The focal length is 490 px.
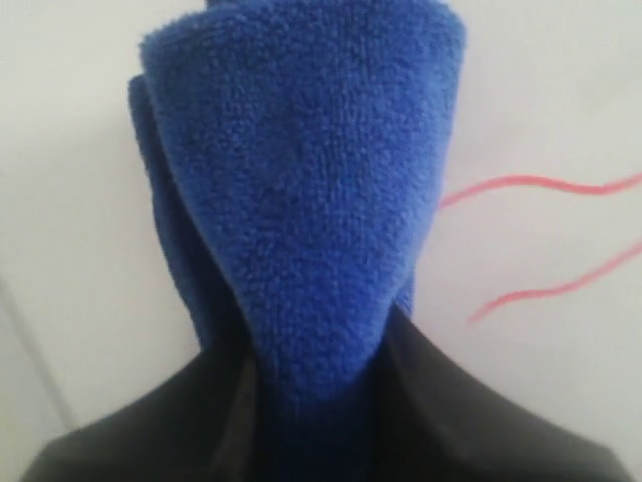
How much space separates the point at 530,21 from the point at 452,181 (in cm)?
4.8

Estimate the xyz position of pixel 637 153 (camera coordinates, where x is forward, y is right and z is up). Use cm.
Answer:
(13.1, 8.3, 1.7)

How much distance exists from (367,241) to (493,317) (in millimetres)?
62

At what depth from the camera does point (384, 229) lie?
0.092 m

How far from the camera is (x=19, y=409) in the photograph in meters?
0.155

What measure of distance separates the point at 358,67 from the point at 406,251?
36 millimetres

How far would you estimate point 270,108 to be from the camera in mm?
87

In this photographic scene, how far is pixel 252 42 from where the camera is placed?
0.085m

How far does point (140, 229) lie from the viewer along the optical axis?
0.496 ft

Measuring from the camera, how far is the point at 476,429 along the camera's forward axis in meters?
0.063

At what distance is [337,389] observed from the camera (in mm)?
91

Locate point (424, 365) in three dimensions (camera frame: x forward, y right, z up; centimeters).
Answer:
(8.5, 1.8, -2.5)

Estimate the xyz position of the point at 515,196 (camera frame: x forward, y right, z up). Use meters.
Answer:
(0.135, 0.053, 0.006)

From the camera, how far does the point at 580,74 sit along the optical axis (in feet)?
0.439

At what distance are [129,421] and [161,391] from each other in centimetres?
1.1

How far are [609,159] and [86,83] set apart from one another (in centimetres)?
15.4

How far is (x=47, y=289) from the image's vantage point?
0.155 metres
